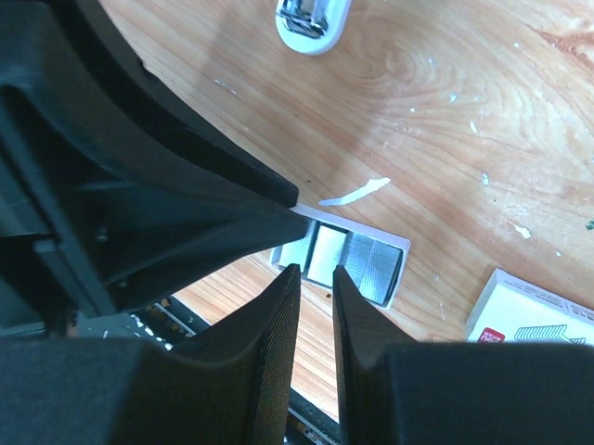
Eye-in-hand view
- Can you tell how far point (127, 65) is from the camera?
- about 11.8 centimeters
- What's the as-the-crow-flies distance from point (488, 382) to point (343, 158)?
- about 15.0 centimeters
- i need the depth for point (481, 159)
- about 15.2 centimeters
